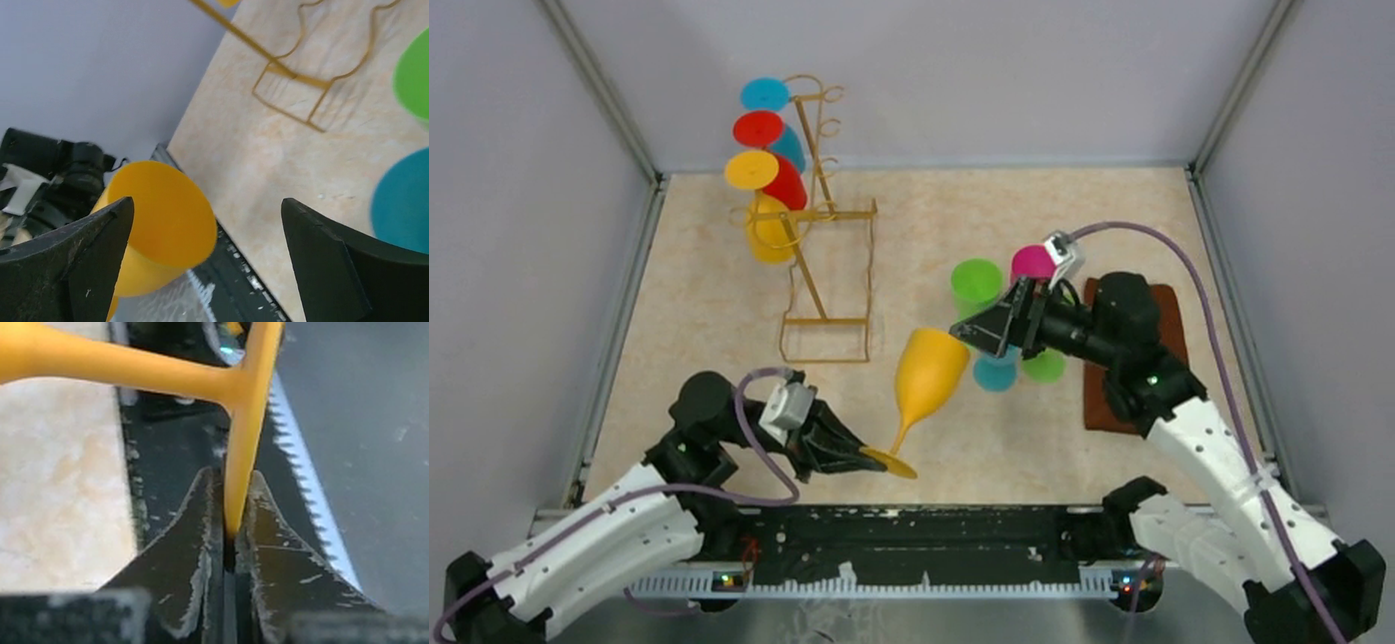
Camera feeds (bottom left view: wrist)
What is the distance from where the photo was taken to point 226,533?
10.9 cm

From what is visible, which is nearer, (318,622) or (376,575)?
(318,622)

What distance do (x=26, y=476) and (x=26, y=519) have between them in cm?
3.6

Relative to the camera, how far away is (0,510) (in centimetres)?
42.2

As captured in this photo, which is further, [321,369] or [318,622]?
[321,369]

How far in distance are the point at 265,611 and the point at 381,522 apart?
38.0cm

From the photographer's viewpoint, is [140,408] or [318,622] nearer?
[318,622]

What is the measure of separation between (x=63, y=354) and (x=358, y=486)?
0.351 m

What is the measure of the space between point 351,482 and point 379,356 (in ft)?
0.486

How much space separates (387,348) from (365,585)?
9.49 inches

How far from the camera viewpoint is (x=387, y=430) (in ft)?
1.602

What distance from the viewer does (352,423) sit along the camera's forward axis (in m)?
0.489

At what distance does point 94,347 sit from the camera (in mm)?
129

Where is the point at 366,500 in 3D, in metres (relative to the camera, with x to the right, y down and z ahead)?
(0.107, 0.011, 0.445)

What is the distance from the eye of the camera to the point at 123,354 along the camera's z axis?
0.424 feet

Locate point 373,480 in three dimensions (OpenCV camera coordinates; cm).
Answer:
(11.5, -0.2, 45.6)

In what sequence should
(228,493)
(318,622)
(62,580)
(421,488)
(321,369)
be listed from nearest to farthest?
(318,622)
(228,493)
(62,580)
(421,488)
(321,369)

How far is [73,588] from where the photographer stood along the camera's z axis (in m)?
0.393

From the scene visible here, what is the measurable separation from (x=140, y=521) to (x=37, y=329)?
301 mm

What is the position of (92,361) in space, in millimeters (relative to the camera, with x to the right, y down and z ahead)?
(-25, -25, 129)

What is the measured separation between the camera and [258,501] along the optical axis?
0.122 metres

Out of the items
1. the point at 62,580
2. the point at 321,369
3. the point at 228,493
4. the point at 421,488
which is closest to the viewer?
the point at 228,493

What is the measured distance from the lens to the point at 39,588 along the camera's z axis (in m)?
0.391
